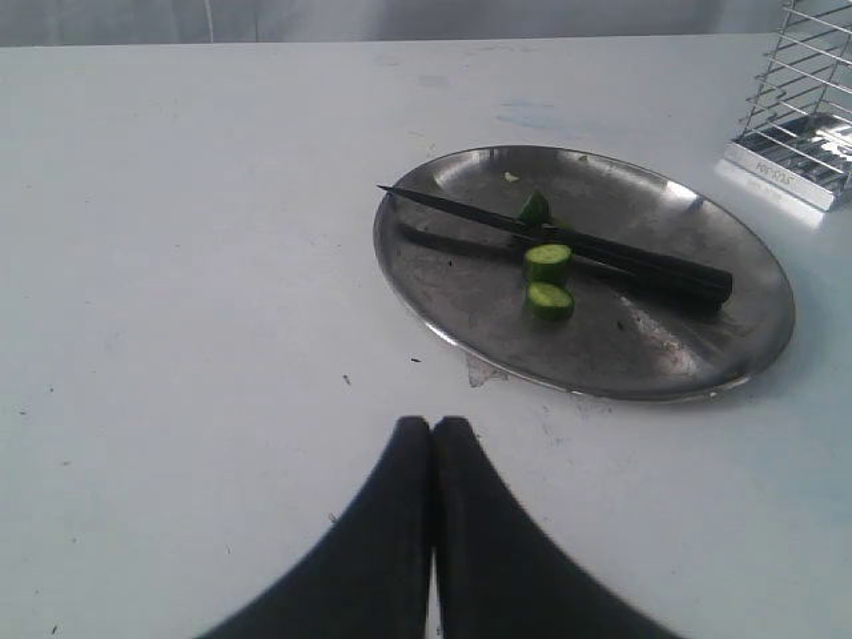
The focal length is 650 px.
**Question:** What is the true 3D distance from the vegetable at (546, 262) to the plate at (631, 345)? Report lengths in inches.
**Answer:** It comes to 2.7 inches.

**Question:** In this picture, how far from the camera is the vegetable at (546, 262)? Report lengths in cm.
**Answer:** 39.9 centimetres, roughly.

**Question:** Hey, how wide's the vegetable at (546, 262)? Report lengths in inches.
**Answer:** roughly 1.0 inches

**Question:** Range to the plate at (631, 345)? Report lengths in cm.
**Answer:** Around 37.8 centimetres.

